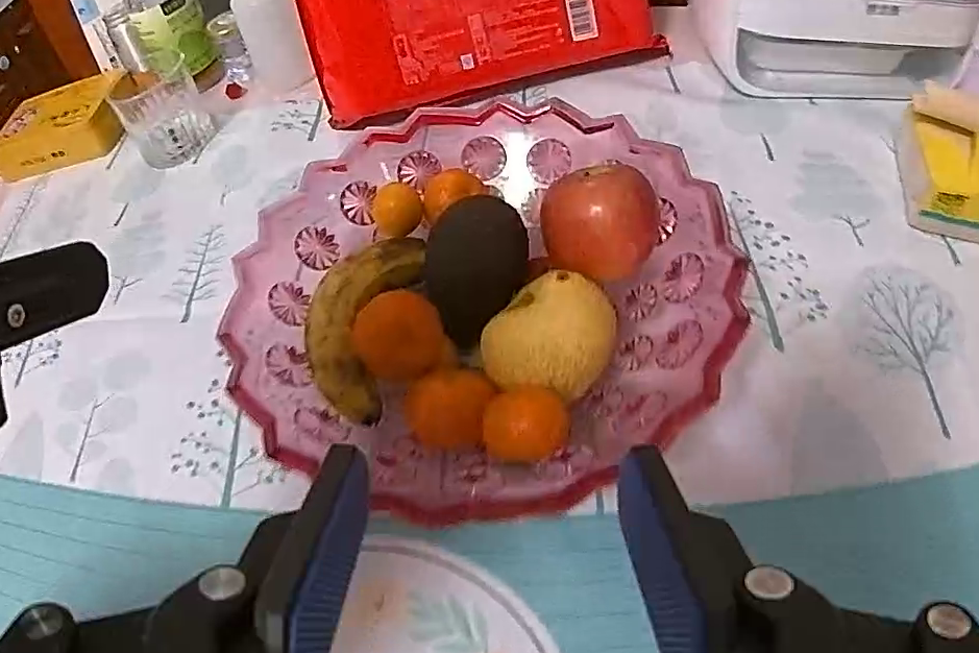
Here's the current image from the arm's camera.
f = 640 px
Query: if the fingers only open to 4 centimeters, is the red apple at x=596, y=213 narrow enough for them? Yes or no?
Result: No
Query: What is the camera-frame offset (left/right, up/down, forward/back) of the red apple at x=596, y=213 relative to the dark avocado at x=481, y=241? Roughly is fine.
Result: Right 6 centimeters / up 1 centimeter / back 2 centimeters
